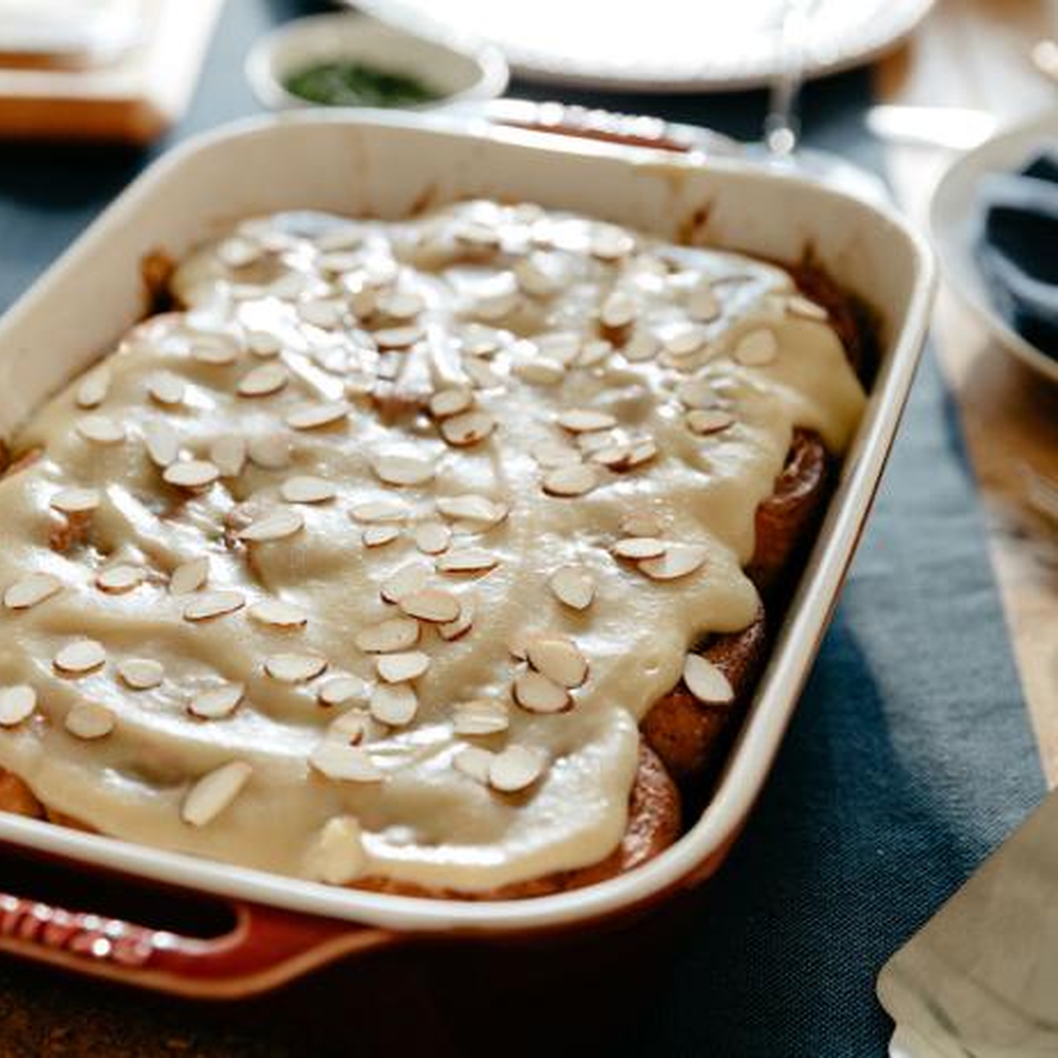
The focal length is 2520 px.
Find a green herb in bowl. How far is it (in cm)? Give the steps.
Position in the image: (358, 85)
Opposite edges: (285, 81), (440, 95)
Span in the image = sqrt((440 - 285)^2 + (95 - 81)^2) = 156 px
Real span ≈ 6.7 cm
Depth = focal length * real span / span in the image = 2520 * 6.7 / 156 = 108.2 cm
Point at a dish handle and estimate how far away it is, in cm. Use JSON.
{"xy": [85, 937], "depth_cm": 59.6}
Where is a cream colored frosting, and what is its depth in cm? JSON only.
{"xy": [326, 566], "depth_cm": 72.0}
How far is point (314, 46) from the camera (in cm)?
110.4
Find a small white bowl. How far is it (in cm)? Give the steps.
Position in the image: (379, 53)
Opposite edges: (250, 51), (507, 67)
Span in the image = sqrt((507 - 250)^2 + (67 - 51)^2) = 257 px
Real span ≈ 11.1 cm
Depth = focal length * real span / span in the image = 2520 * 11.1 / 257 = 108.8 cm
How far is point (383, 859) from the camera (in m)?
0.634
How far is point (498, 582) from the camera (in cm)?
70.8
